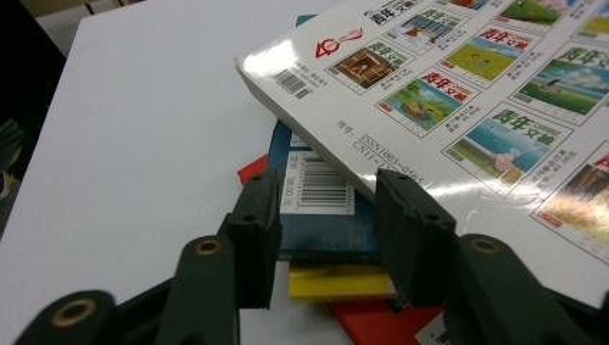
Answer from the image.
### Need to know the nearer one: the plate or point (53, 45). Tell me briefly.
I don't see any plate in this image.

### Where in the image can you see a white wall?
I can't spot any white wall.

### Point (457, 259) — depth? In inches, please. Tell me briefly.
Roughly 2.6 inches from the viewpoint.

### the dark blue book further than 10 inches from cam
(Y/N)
N

